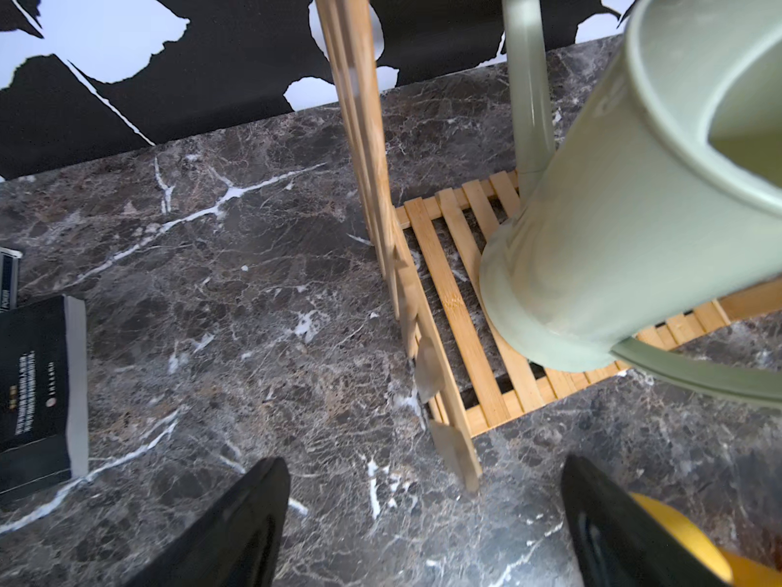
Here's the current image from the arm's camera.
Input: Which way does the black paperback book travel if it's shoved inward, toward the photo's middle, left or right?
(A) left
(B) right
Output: B
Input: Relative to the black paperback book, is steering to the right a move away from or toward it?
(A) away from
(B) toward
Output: A
